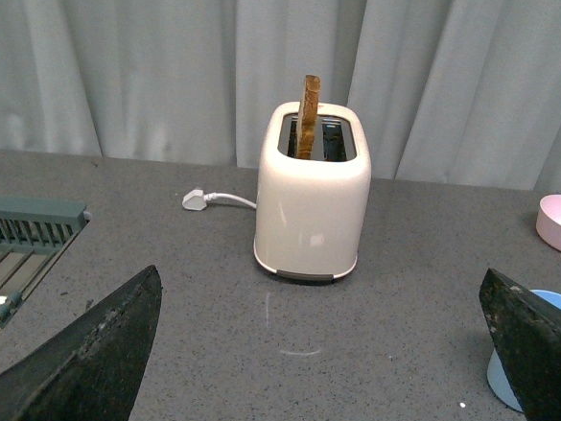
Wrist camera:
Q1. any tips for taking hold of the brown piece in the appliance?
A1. Pinch it gently by the part sticking out and lift straight up so it doesn't break or catch on the slot.

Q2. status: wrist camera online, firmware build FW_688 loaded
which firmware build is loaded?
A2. FW_688

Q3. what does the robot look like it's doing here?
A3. It seems to be working with a toaster that has a brown slice sticking out of its slot.

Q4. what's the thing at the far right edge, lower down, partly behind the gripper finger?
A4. a light blue cup

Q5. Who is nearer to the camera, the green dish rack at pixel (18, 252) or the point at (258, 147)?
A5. the green dish rack at pixel (18, 252)

